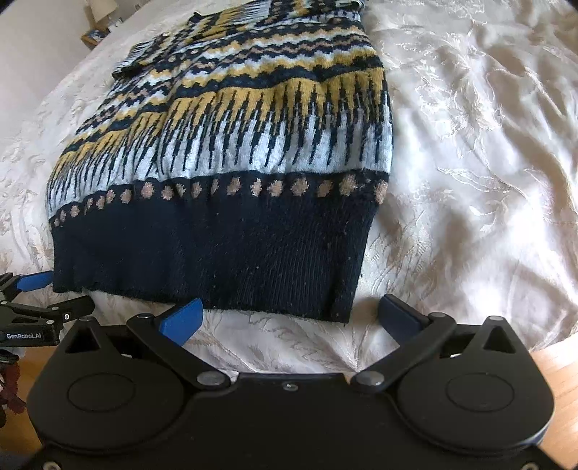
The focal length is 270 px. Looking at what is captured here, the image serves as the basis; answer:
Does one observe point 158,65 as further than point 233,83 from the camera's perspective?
Yes

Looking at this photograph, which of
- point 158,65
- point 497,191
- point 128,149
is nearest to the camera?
point 497,191

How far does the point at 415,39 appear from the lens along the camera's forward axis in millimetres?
179

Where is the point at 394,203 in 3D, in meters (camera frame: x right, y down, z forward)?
(0.059, -0.021, 0.148)

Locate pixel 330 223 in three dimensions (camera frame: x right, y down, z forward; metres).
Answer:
(0.021, -0.009, 0.150)

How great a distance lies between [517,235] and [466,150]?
0.06 metres

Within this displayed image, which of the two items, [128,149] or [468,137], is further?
[128,149]

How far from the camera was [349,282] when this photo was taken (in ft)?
0.46

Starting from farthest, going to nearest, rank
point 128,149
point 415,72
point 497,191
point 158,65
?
1. point 158,65
2. point 128,149
3. point 415,72
4. point 497,191

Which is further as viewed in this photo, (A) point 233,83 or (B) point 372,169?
(A) point 233,83

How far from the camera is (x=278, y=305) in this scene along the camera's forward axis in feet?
0.47

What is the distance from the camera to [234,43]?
0.24 m

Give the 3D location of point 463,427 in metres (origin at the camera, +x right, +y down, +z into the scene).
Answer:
(0.034, 0.037, 0.035)

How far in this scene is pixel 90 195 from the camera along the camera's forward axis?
185mm

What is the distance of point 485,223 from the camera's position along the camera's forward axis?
0.13 meters

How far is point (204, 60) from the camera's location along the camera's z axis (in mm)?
232

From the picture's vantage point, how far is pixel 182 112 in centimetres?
19.5

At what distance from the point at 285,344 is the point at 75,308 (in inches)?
7.11

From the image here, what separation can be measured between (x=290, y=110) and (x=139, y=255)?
5.87 inches

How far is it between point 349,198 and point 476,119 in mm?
122

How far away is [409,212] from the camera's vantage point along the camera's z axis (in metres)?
0.14

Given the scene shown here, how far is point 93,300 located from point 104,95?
1.158 feet

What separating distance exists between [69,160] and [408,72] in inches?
13.53
